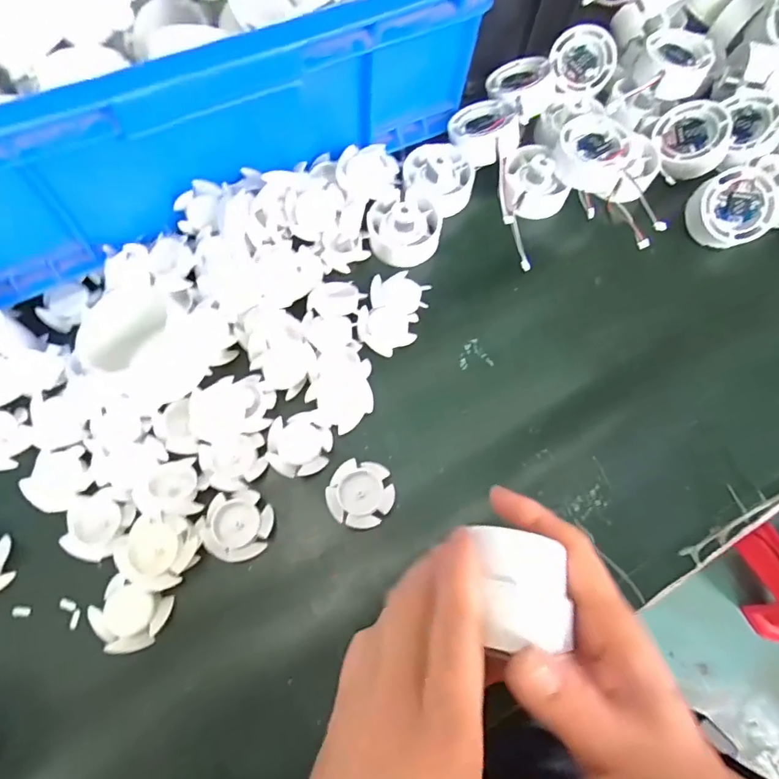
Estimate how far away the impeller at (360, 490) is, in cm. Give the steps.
Opposite edges: (354, 459), (354, 529)
Physical span ≈ 4.4 cm
Span in pixels = 529 − 459 = 70 px
Focal length ≈ 490 px
Depth = focal length × physical span ÷ span in pixels = 490 × 4.4 ÷ 70 = 30.8 cm
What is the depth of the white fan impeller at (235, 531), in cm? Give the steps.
Opposite edges: (195, 525), (274, 525)
Physical span ≈ 4.7 cm
Span in pixels = 274 − 195 = 79 px
Depth = focal length × physical span ÷ span in pixels = 490 × 4.7 ÷ 79 = 29.2 cm
